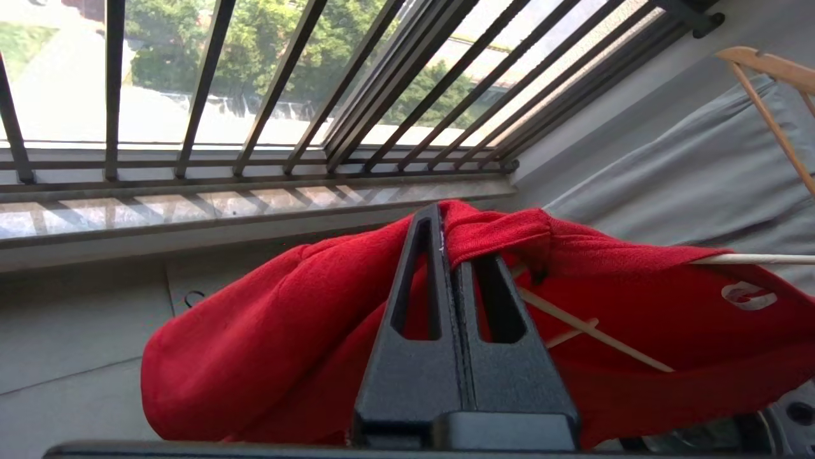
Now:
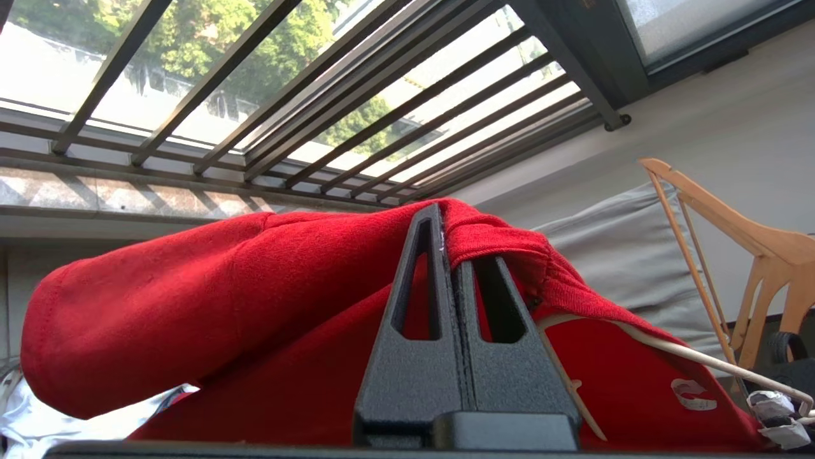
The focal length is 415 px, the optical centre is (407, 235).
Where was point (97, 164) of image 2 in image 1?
[209, 180]
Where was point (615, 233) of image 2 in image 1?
[706, 149]
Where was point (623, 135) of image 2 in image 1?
[718, 38]
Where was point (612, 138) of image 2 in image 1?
[705, 44]
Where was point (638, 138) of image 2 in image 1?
[737, 37]
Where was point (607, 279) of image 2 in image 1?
[704, 202]
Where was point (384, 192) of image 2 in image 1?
[460, 158]
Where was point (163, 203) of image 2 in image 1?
[265, 204]
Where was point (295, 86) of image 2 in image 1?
[346, 75]
